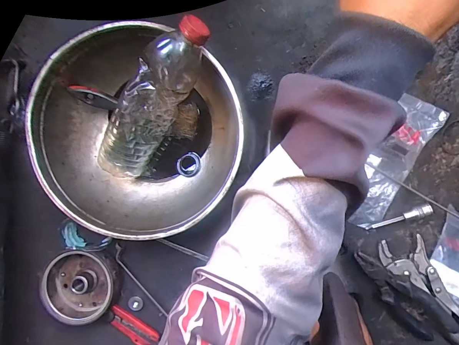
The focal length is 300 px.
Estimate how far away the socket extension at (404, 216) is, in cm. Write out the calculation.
Edge pixels: (366, 230), (432, 208)
True size ≈ 10.4 cm
Size in pixels = √((432 - 366)² + (230 - 208)²) = 70 px
Depth = focal length × true size / size in pixels = 300 × 10.4 / 70 = 44.6 cm
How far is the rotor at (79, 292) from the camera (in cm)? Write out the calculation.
Edge pixels: (39, 287), (120, 287)
True size ≈ 12.4 cm
Size in pixels = 120 - 39 = 81 px
Depth = focal length × true size / size in pixels = 300 × 12.4 / 81 = 45.9 cm
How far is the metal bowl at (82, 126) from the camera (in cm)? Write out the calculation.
Edge pixels: (25, 130), (243, 130)
True size ≈ 28.9 cm
Size in pixels = 243 - 25 = 218 px
Depth = focal length × true size / size in pixels = 300 × 28.9 / 218 = 39.8 cm
